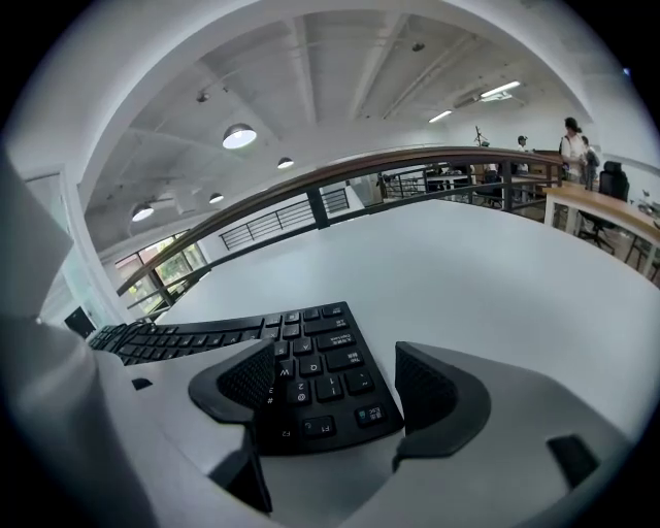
- camera to the point at (383, 130) distance pls
Use a full sentence.
- The point at (383, 130) appears at a camera distance of 3.91 m.
- The point at (456, 185): more than 0.87 m from the lens or not?
- yes
- Distance, the point at (265, 172) to the point at (254, 222)? Use a full sentence.
- The vector from the point at (265, 172) to the point at (254, 222) has a length of 1.60 m.
- Which is further off, the point at (302, 134) or the point at (254, 222)? Use a full sentence.
- Of the point at (302, 134) and the point at (254, 222), the more distant from the viewpoint is the point at (254, 222).
- Which is nearer in depth, the point at (265, 172) or the point at (316, 125)? Use a full sentence.
- Depth-wise, of the point at (265, 172) and the point at (316, 125), the nearer is the point at (316, 125).
- At what distance from the camera does the point at (298, 123) appear? Use a full sentence.
- The camera sees the point at (298, 123) at a depth of 3.23 m.
- If I drew a straight line from the point at (383, 130) to the point at (298, 123), how long would it be? Use a full sentence.
- The 3D distance between the point at (383, 130) and the point at (298, 123) comes to 2.61 m.
- Quick check: how far is the point at (302, 134) from the point at (456, 185)? Use a full sentence.
- Taking depth into account, the point at (302, 134) and the point at (456, 185) are 4.08 m apart.
